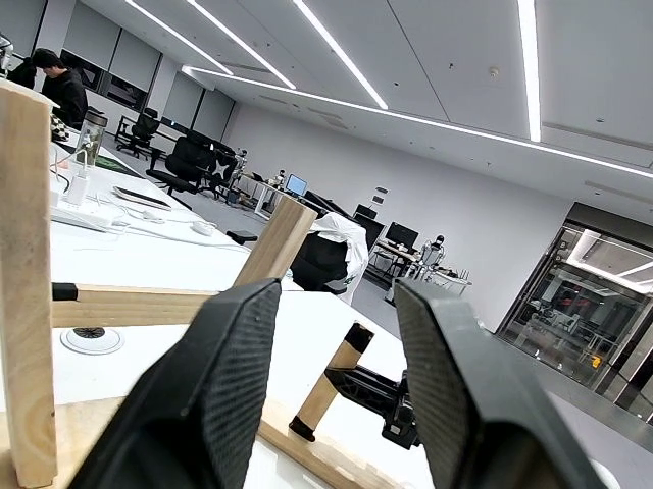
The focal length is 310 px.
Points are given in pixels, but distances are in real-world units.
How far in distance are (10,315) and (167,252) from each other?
0.589 meters

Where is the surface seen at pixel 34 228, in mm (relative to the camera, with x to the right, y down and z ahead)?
(-137, -18, 141)

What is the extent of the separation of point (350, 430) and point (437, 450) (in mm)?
366

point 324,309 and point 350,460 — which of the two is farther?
point 324,309

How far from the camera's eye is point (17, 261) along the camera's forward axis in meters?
0.141

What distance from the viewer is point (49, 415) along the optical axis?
171mm

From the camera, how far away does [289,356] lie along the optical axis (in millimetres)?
493

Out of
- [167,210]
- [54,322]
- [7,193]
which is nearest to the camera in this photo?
[7,193]

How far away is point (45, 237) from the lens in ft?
0.477

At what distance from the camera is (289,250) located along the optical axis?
0.257m

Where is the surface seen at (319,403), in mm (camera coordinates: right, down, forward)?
(-14, 139, 313)

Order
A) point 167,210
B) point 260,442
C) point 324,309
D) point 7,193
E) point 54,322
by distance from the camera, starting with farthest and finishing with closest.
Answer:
point 167,210, point 324,309, point 260,442, point 54,322, point 7,193

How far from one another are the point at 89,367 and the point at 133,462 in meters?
0.345

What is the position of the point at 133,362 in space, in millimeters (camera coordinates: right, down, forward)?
(-219, 105, 340)

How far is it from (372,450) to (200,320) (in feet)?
1.241

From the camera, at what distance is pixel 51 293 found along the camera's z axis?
0.513ft

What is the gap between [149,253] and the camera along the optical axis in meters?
0.643

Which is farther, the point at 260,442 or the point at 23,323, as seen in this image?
the point at 260,442

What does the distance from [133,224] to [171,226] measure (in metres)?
0.121

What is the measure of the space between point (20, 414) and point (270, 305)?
176 mm

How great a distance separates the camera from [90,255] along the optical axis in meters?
0.528

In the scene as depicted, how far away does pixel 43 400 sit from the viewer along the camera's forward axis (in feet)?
0.546

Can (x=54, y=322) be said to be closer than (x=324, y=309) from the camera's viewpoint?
Yes
